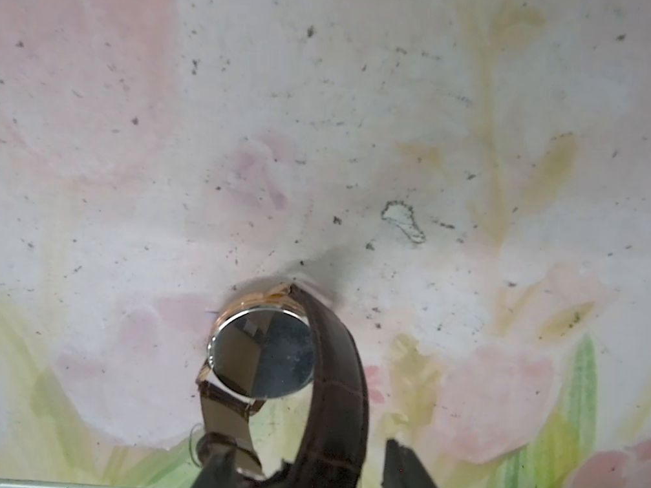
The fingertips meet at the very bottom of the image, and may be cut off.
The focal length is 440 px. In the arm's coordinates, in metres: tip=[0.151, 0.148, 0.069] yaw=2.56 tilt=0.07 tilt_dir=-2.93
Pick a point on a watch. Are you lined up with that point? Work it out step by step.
Watch: at (262, 350)
Spot straight below the gripper: (300, 325)
Offset right in the image ≈ -0.013 m
Offset up in the image ≈ -0.012 m
Image right, in the arm's axes = (cos(yaw), sin(yaw)) = (cos(2.56), sin(2.56)) = (-0.836, 0.549)
Image up, in the arm's axes = (-sin(yaw), cos(yaw)) = (-0.549, -0.836)
Move = offset right · image right + offset up · image up = -0.013 · (-0.836, 0.549) + (-0.012) · (-0.549, -0.836) = (0.017, 0.003) m
Target = tip + move = (0.151, 0.148) + (0.017, 0.003) = (0.168, 0.151) m
Length of the move = √(0.017² + 0.003²) = 0.017 m
Lined up (within 0.02 m)? 0.017 < 0.02, so yes
